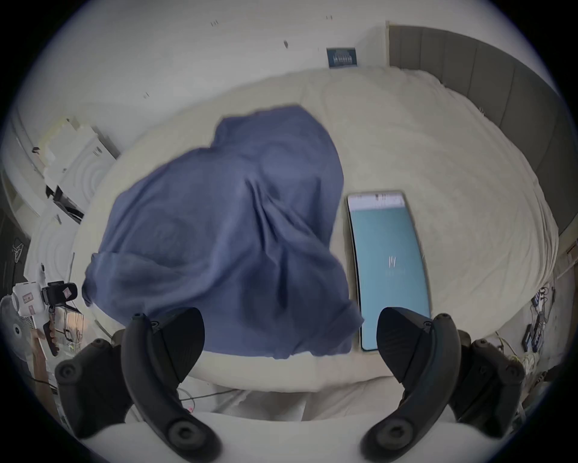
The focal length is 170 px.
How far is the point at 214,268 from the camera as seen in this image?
7.52 inches

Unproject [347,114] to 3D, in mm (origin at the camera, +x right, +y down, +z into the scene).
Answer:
(118, -235, 277)

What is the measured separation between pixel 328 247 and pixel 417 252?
0.319 ft

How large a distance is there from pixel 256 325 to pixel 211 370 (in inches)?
3.18

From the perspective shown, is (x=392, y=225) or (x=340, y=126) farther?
(x=340, y=126)

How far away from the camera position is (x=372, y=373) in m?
0.110

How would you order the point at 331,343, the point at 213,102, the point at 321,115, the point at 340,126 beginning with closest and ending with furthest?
the point at 331,343 < the point at 340,126 < the point at 321,115 < the point at 213,102

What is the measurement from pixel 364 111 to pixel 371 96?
0.112m

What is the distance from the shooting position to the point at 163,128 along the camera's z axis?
2.062ft

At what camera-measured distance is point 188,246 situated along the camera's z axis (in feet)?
0.691

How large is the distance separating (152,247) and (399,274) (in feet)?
1.114

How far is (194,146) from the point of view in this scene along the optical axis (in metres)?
0.345

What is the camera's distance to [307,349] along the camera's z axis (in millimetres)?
130

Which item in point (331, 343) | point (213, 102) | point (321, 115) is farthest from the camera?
point (213, 102)

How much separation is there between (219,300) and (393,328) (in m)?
0.177

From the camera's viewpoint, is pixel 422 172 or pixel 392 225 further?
pixel 422 172

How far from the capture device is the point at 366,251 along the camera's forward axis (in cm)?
15.8

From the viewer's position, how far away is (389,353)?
0.265ft

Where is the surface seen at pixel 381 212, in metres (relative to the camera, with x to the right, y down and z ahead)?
(0.104, -0.022, 0.173)

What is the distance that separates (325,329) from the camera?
13.0 centimetres

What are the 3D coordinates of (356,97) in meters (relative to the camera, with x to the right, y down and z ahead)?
(0.164, -0.325, 0.311)

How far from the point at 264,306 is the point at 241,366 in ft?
0.236

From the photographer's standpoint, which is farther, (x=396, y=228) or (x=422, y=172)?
(x=422, y=172)
